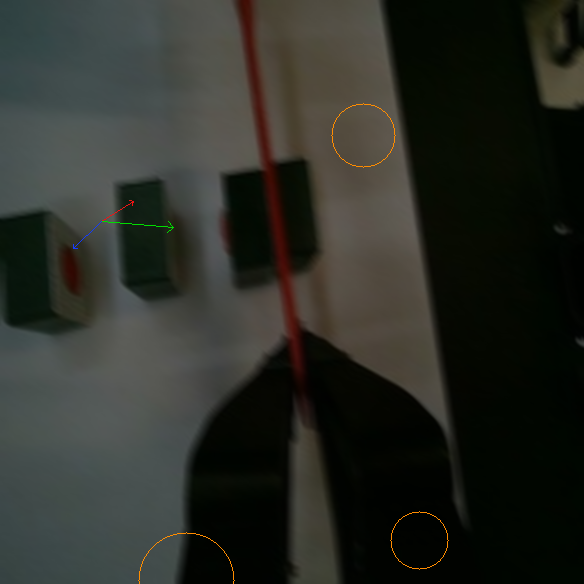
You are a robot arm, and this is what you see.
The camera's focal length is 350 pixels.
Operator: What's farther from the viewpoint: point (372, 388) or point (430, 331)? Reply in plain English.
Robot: Point (430, 331) is farther.
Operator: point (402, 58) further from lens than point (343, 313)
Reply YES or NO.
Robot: YES
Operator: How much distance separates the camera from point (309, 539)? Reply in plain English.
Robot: About 17.3 cm.
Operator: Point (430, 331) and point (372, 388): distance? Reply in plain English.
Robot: Approximately 11.7 cm.
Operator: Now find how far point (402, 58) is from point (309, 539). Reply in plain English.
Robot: I'd say 22.0 cm.
